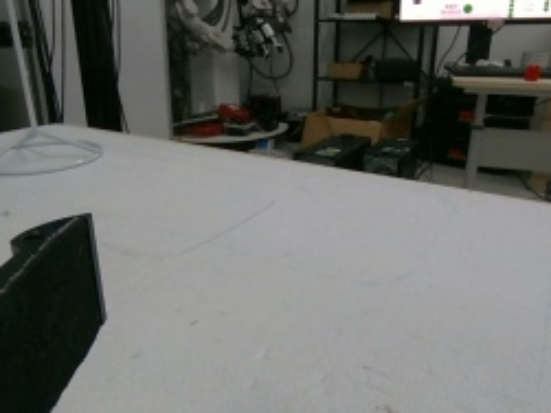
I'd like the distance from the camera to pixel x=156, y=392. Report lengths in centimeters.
about 18.7 centimeters
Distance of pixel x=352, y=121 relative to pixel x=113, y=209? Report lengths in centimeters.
about 232.0 centimeters
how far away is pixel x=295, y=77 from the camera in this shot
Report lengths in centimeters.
about 334.3 centimeters
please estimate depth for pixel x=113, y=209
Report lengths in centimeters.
about 37.6 centimeters
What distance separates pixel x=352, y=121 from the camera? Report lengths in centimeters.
about 258.4 centimeters
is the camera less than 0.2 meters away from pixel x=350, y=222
no
